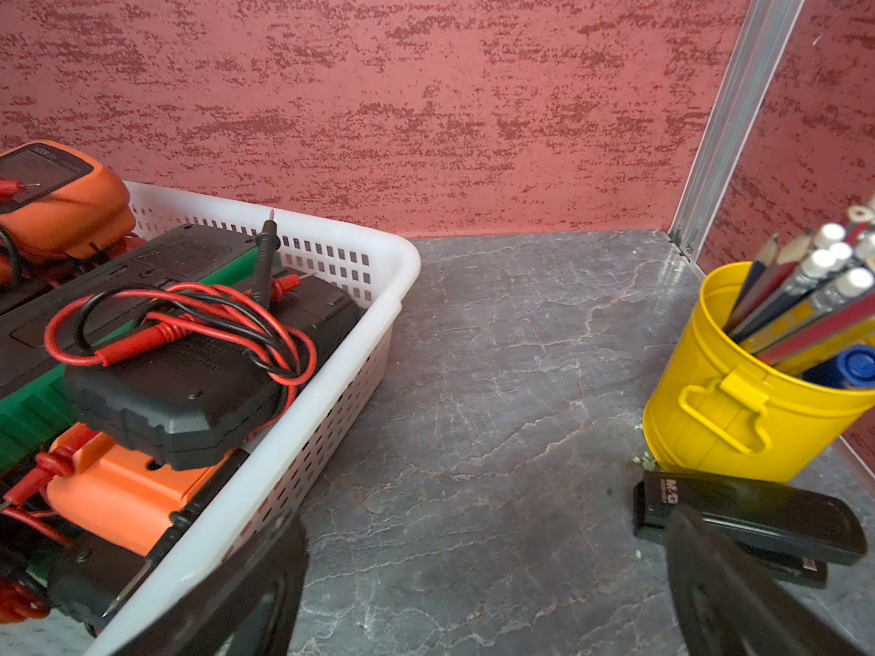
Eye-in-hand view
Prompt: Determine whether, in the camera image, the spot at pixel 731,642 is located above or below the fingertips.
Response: Below.

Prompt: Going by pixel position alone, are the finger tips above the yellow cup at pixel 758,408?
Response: No.

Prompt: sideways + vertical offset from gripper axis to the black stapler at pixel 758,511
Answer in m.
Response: Right: 0.145 metres, down: 0.082 metres.

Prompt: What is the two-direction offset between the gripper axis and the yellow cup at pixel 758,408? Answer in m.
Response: Right: 0.129 metres, down: 0.024 metres.

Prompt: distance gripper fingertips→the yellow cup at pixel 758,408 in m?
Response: 0.151 metres.

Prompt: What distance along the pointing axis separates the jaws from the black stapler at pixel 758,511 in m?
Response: 0.070 metres.

